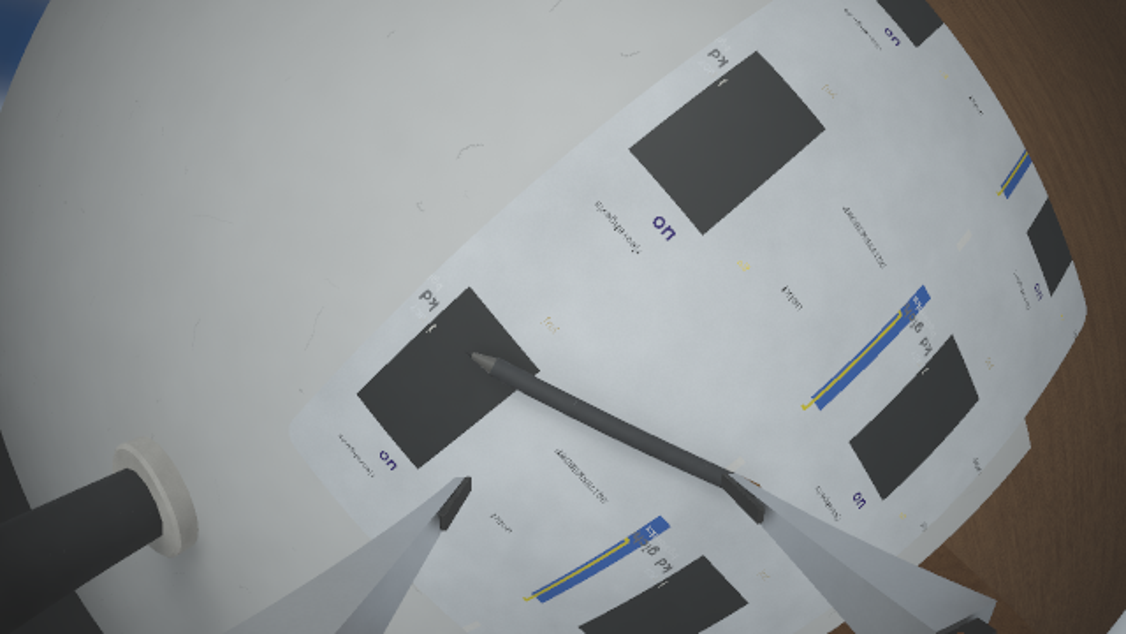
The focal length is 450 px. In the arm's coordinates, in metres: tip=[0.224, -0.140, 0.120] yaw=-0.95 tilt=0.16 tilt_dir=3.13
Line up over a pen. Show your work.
Pen: at (600, 420)
Going straight down, the gripper lands at: (601, 448)
Gap right in the picture ≈ 0.000 m
Gap up in the picture ≈ 0.016 m
Picture right, in the arm's axes = (cos(yaw), sin(yaw)) = (cos(-0.95), sin(-0.95)) = (0.582, -0.813)
Picture up, in the arm's axes = (-sin(yaw), cos(yaw)) = (0.813, 0.582)
Move = gap right × picture right + gap up × picture up = 0.000 × (0.582, -0.813) + 0.016 × (0.813, 0.582) = (0.013, 0.009) m
Target = tip + move = (0.224, -0.140) + (0.013, 0.009) = (0.237, -0.131) m
Length of the move = √(0.013² + 0.009²) = 0.016 m
Lined up before the move (within 0.02 m)? 0.016 < 0.02, so yes
